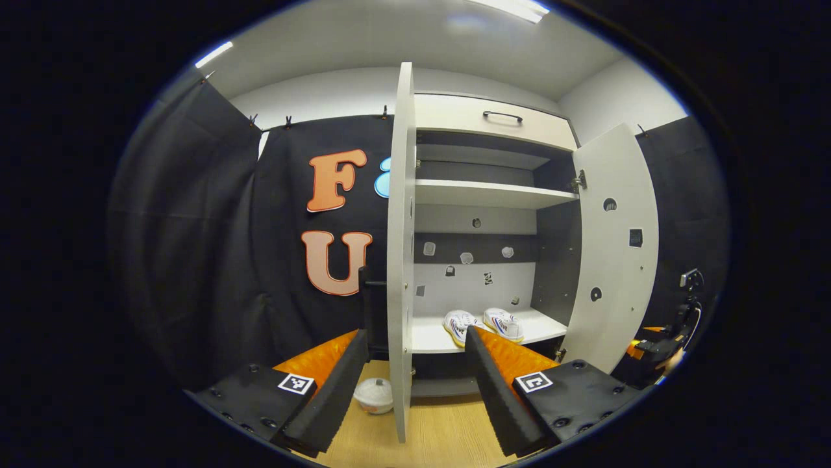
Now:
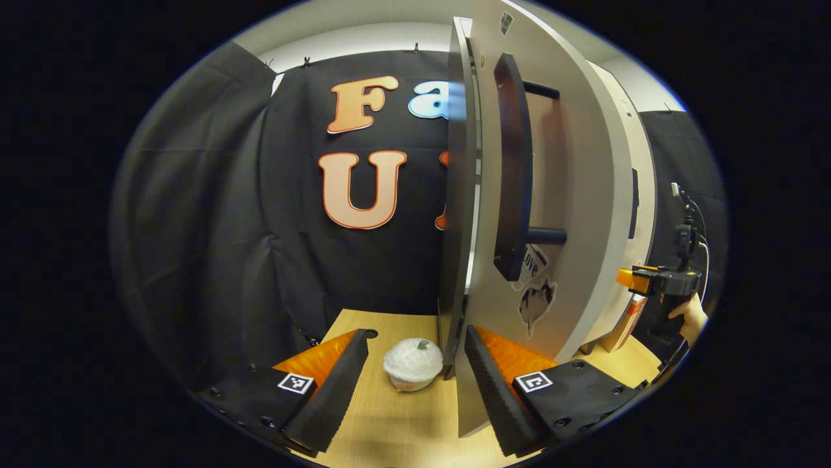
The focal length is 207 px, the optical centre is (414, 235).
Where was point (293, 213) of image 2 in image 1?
[282, 276]
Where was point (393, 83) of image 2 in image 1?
[362, 158]
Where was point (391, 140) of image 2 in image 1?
[360, 221]
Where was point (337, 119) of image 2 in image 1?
[315, 197]
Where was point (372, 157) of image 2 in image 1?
[345, 237]
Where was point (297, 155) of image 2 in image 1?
[283, 225]
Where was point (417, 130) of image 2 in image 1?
[380, 212]
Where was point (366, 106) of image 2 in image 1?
[339, 185]
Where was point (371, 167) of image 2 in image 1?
[343, 246]
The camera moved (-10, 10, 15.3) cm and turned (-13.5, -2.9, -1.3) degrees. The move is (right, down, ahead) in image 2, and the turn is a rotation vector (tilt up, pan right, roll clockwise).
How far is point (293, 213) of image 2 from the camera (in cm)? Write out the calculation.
Same point in image 1: (282, 276)
Lens distortion: too large to triangulate
Depth by eye ≈ 69.9 cm
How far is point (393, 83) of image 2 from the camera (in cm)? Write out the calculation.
Same point in image 1: (362, 158)
Lens distortion: too large to triangulate
Depth by eye ≈ 59.9 cm
